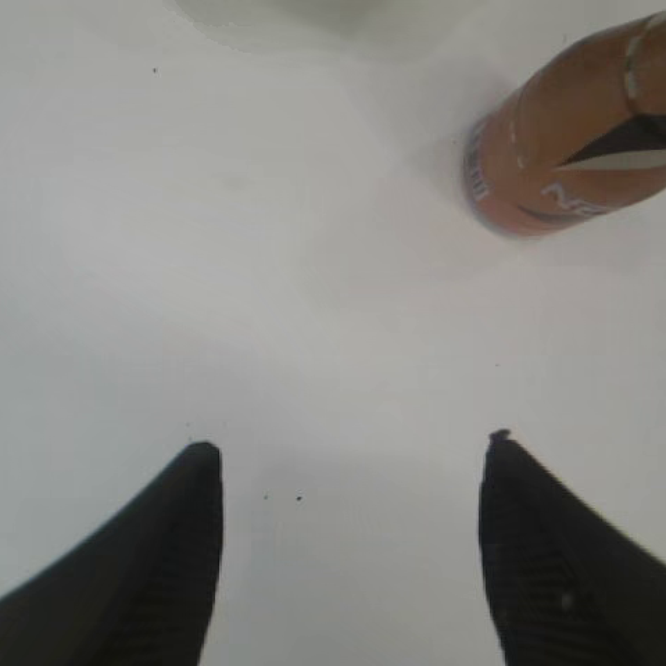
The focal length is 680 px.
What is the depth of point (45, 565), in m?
0.252
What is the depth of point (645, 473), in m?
0.298
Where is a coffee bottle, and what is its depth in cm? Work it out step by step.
Location: (590, 154)
Edge pixels: (601, 31), (658, 191)
Apparent size = √((658 − 601)² + (191 − 31)²) = 170 px
Actual size ≈ 5.1 cm
Distance = focal length × actual size / apparent size = 680 × 5.1 / 170 = 20.4 cm
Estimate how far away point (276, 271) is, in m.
0.273
